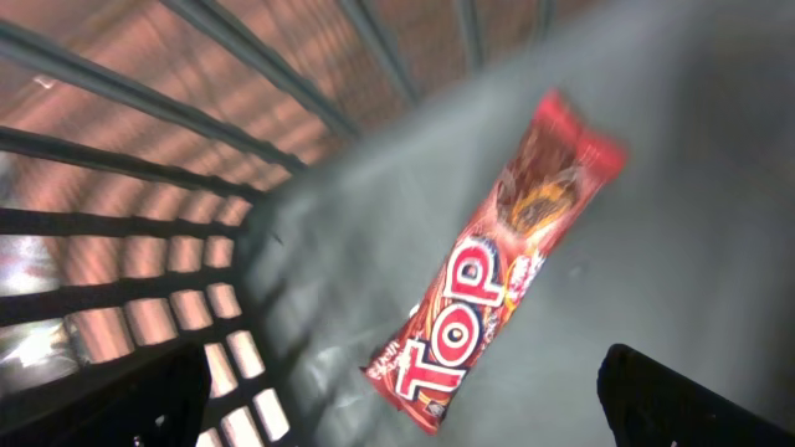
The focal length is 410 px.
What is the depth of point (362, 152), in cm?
23.2
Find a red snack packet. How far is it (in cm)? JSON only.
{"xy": [567, 162], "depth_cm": 20.6}
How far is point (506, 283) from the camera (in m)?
0.207
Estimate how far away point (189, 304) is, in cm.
20.2
